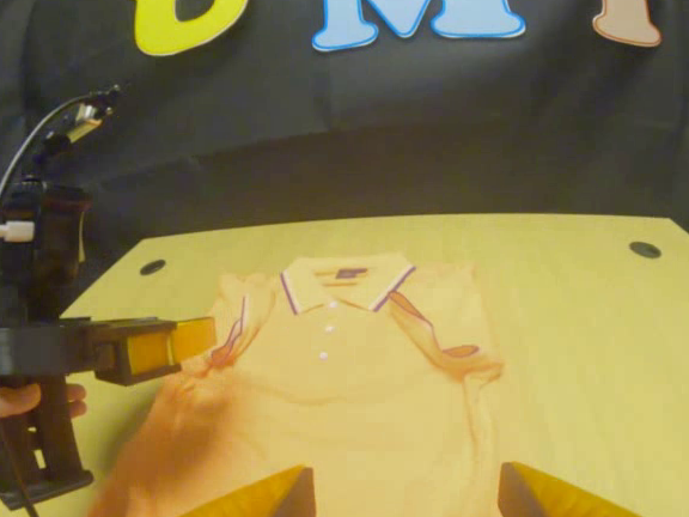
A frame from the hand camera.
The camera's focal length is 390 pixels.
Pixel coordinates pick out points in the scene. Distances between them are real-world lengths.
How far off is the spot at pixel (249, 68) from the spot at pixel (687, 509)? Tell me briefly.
They're about 87.7 cm apart.

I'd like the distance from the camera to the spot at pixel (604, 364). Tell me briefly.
Roughly 29.2 cm from the viewpoint.

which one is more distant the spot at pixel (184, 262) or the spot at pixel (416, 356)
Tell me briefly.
I'd go with the spot at pixel (184, 262).

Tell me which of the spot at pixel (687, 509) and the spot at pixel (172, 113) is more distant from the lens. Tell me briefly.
The spot at pixel (172, 113), I'd say.

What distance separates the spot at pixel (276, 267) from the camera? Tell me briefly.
Depth: 57.0 cm.

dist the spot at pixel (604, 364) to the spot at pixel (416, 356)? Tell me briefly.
~18.9 cm

